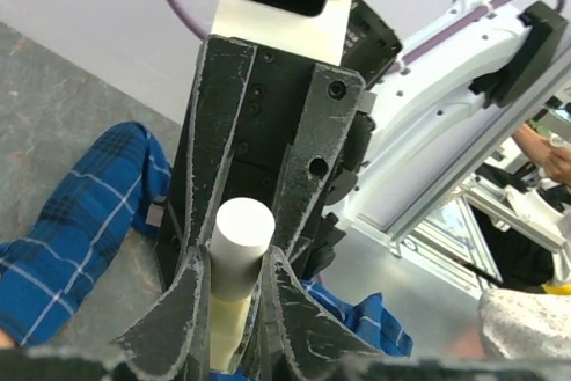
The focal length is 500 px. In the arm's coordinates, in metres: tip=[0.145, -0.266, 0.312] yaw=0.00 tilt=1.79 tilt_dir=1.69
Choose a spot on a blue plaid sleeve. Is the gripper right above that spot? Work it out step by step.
Blue plaid sleeve: pixel (24, 287)
Going straight down, the gripper lands: below the image
Offset right in the image ≈ -0.062 m
Offset up in the image ≈ 0.164 m
Image right, in the arm's axes = (cos(yaw), sin(yaw)) = (cos(0.00), sin(0.00)) = (1.000, 0.000)
Image up, in the arm's axes = (-sin(yaw), cos(yaw)) = (0.000, 1.000)
Move = offset right · image right + offset up · image up = -0.062 · (1.000, 0.000) + 0.164 · (0.000, 1.000) = (-0.062, 0.164) m
Target = tip + move = (0.145, -0.266) + (-0.062, 0.164) = (0.083, -0.102) m
Length of the move = √((-0.062)² + 0.164²) = 0.175 m
Lined up (within 0.02 m)? 0.175 ≥ 0.02, so no
